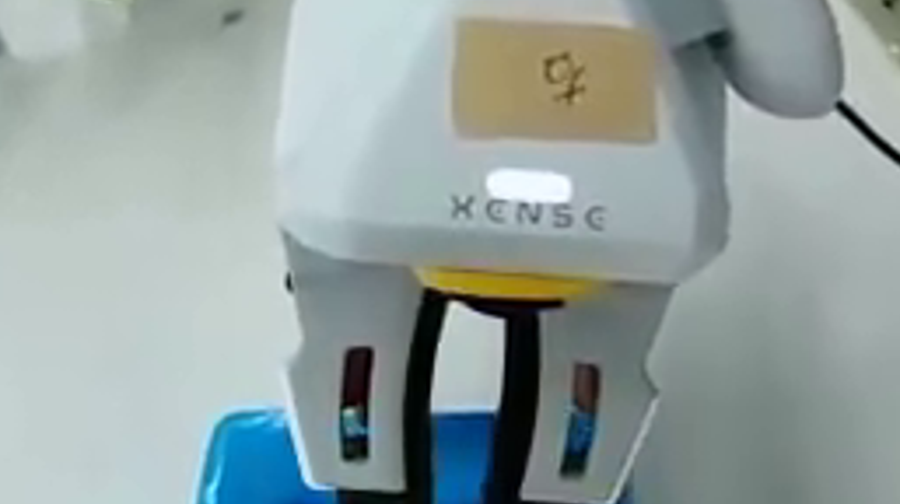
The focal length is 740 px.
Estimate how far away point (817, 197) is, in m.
0.35
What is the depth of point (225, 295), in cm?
32.5
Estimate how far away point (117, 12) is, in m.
0.56
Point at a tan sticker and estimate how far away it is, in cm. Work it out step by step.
Position in the image: (551, 78)
Endpoints: (452, 75), (655, 85)
Size in pixels = sqrt((655 - 452)**2 + (85 - 75)**2) = 203 px
Physical size ~ 2.5 cm
Depth = focal length * physical size / size in pixels = 740 * 2.5 / 203 = 9.1 cm
